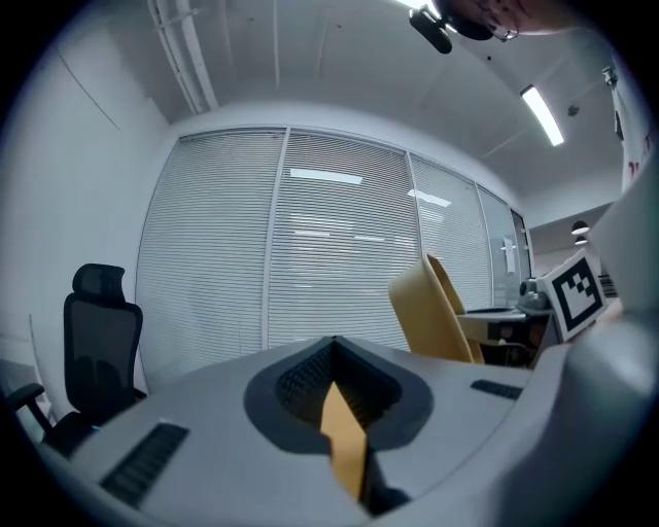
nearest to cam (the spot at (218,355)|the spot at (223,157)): spot at (218,355)
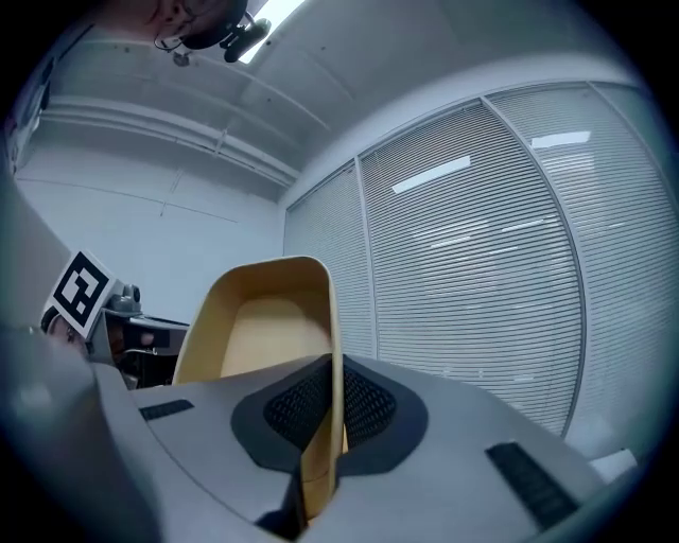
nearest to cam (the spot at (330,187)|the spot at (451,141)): spot at (451,141)
